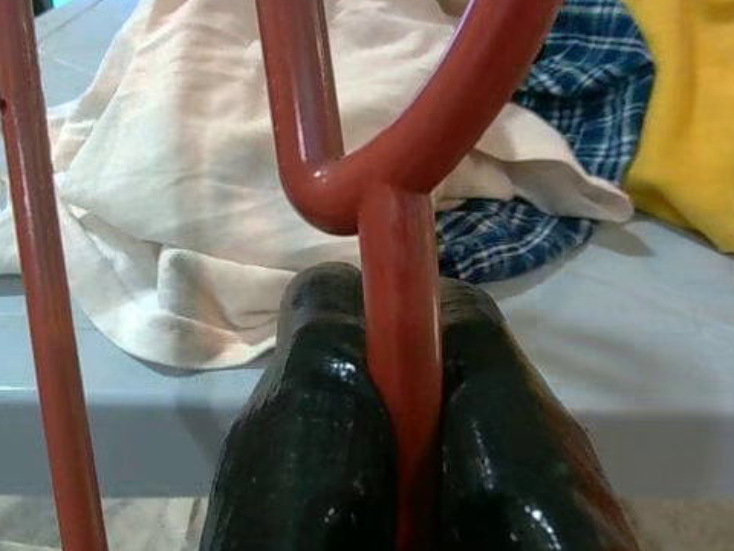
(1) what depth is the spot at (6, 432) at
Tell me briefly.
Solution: It's roughly 17.6 cm from the lens.
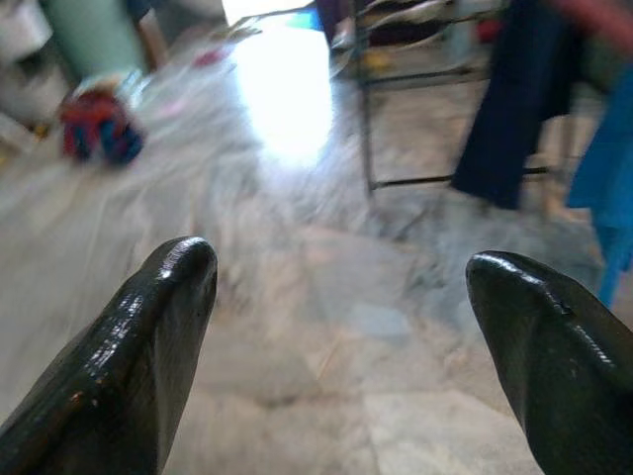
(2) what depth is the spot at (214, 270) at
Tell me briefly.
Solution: It's roughly 10.0 cm from the lens.
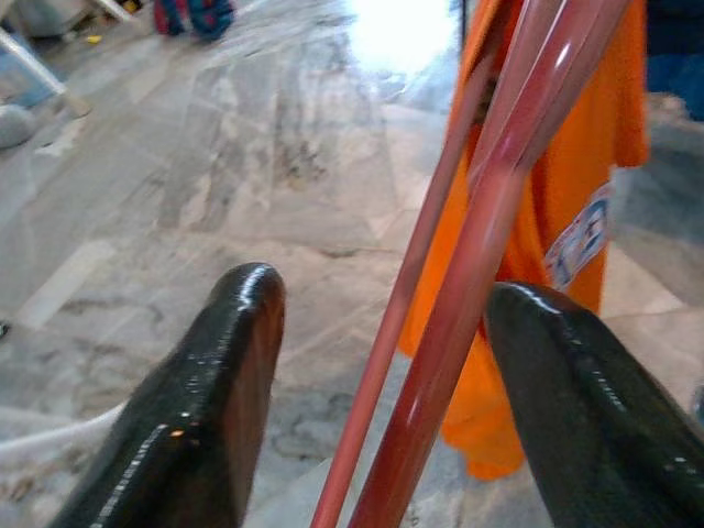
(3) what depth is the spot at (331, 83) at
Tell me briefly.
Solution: It's roughly 134.1 cm from the lens.
